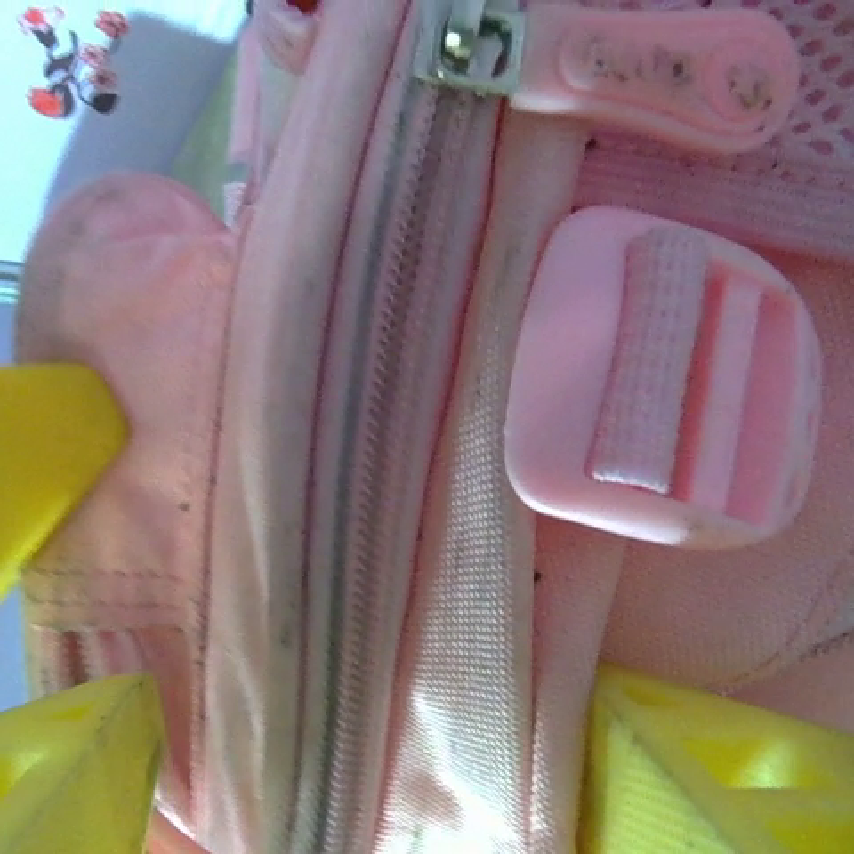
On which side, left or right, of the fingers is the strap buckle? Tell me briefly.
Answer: The strap buckle? right.
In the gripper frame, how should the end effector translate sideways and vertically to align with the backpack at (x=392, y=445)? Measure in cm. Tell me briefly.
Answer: Go 0.4 centimetres to the right and 3.5 centimetres up.
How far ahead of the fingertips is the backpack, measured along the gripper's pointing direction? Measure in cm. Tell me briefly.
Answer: 0.6 centimetres from the fingertips.
